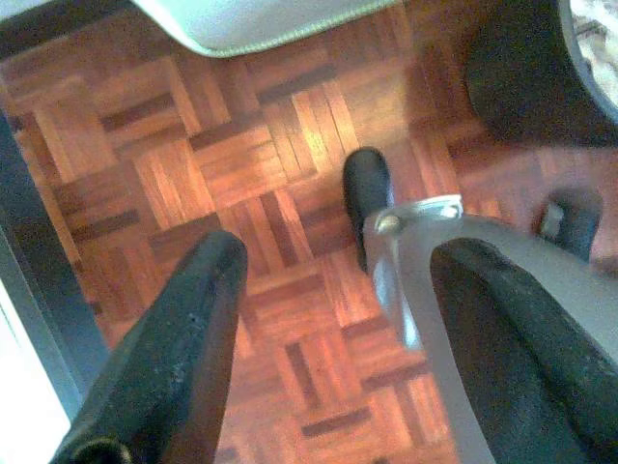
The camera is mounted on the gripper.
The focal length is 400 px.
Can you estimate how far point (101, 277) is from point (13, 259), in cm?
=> 13.3 cm
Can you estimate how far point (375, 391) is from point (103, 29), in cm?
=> 73.2 cm
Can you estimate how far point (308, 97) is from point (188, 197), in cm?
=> 24.9 cm
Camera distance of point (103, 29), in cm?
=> 58.7 cm
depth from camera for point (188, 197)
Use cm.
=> 63.1 cm
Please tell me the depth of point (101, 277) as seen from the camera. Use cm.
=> 67.4 cm
